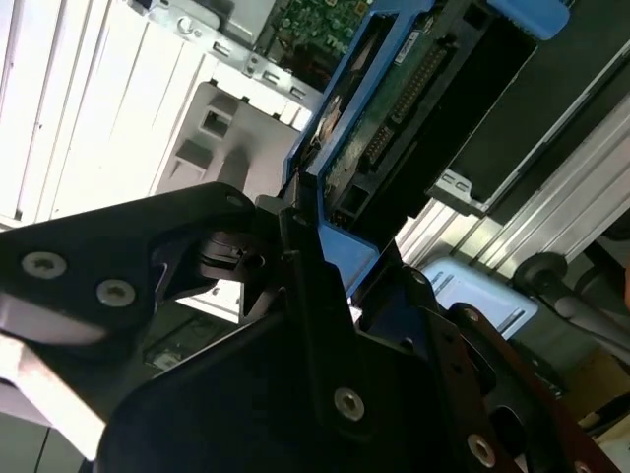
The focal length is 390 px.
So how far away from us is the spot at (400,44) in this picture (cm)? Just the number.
13.4

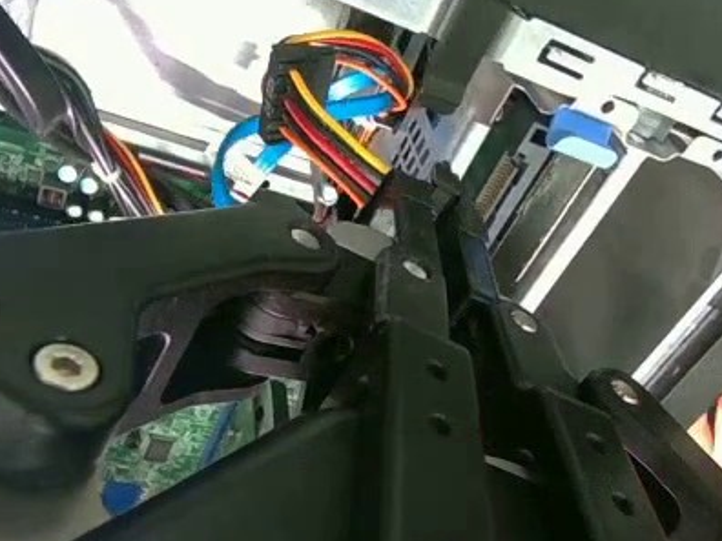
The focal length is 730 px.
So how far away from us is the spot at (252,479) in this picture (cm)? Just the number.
7.5

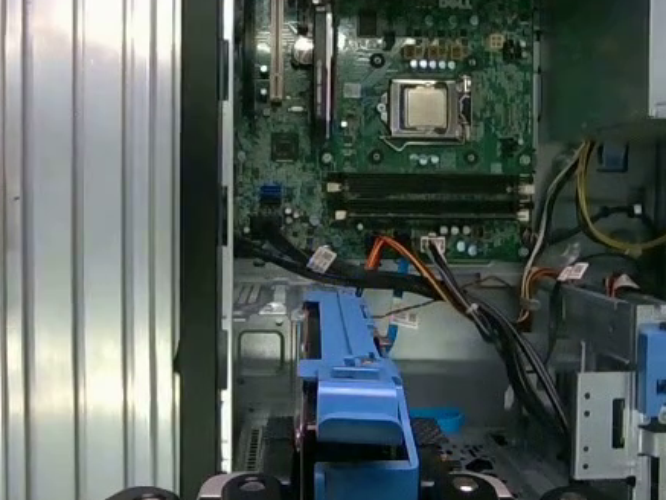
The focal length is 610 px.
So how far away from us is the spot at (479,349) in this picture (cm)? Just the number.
51.1

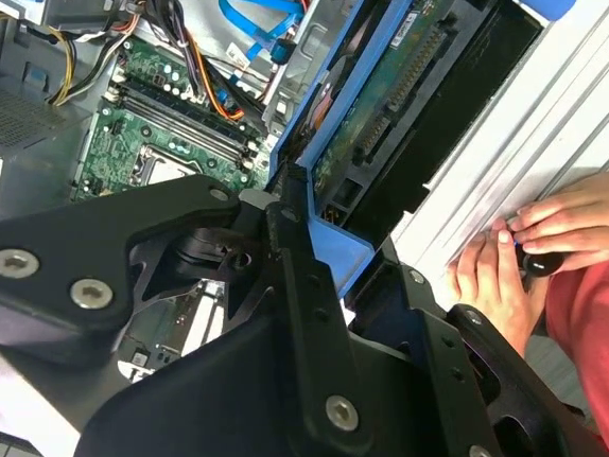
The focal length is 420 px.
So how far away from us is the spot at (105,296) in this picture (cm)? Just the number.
7.1

